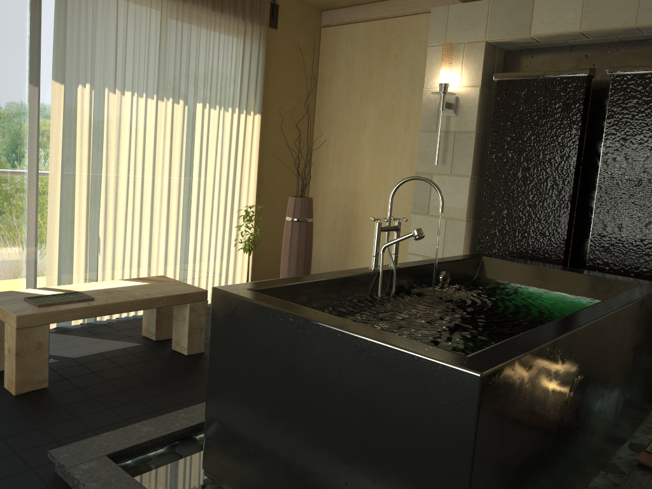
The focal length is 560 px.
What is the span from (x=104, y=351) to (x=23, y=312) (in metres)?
0.78

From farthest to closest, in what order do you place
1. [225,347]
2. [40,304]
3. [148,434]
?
[40,304] → [148,434] → [225,347]

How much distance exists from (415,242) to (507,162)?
0.91 metres

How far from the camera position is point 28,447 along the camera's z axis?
2.28 meters

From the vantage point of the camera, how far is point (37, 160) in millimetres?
3716

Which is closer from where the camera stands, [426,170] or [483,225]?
[483,225]

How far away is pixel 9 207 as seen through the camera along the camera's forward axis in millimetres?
3639

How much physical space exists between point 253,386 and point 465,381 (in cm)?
81

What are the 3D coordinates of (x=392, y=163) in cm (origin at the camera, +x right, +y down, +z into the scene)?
(56, -62, 479)

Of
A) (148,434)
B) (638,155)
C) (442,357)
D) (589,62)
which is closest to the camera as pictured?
(442,357)

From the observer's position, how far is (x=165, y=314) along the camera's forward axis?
3721 mm

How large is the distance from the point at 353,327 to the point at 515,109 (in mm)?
2626

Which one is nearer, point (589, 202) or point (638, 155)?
point (638, 155)

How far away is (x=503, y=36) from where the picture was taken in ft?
12.3

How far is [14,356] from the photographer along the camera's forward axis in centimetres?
271

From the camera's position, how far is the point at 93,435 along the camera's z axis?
2.42 m

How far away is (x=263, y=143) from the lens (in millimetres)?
4940

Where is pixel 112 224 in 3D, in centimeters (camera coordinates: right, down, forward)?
(-150, -8, 397)

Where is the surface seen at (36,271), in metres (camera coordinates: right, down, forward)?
(-1.95, 0.24, 3.81)

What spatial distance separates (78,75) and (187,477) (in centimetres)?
269

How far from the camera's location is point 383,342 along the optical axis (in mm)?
1551

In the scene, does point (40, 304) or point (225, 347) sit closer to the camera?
point (225, 347)

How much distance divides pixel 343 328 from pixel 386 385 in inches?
8.1
